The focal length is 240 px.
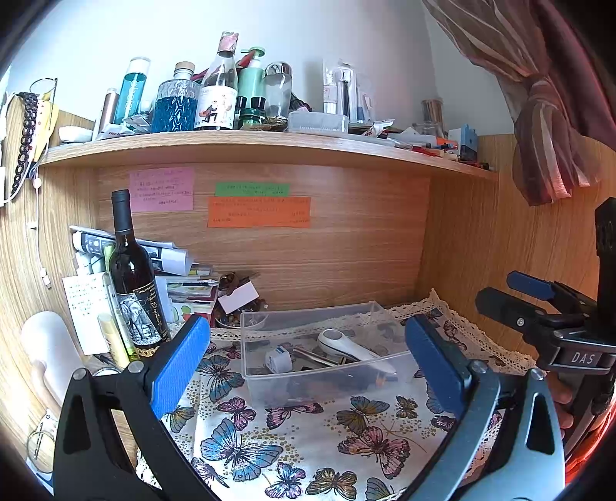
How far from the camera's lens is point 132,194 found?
37.1 centimetres

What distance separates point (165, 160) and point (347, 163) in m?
0.322

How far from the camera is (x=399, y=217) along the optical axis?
0.541 m

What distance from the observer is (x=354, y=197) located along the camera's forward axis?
1.641 ft

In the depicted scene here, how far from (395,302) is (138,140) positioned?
0.652 m

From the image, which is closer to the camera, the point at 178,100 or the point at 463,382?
the point at 463,382

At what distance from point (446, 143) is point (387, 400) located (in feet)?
1.311

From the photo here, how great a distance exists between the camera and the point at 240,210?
446mm

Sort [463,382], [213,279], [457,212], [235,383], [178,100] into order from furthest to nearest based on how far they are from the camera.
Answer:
1. [457,212]
2. [213,279]
3. [235,383]
4. [178,100]
5. [463,382]

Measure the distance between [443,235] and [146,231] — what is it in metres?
0.664

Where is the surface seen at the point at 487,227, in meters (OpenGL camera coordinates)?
(0.359, 0.042, -0.371)

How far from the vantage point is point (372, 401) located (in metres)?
0.280

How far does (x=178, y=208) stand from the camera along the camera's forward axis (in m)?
0.409

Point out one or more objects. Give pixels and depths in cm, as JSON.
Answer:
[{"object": "butterfly cloth", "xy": [308, 443], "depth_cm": 21.3}]

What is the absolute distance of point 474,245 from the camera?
408 mm

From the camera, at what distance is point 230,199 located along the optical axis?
1.423ft

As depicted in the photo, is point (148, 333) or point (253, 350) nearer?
point (148, 333)

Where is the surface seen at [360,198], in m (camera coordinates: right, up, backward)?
(0.117, 0.111, -0.505)
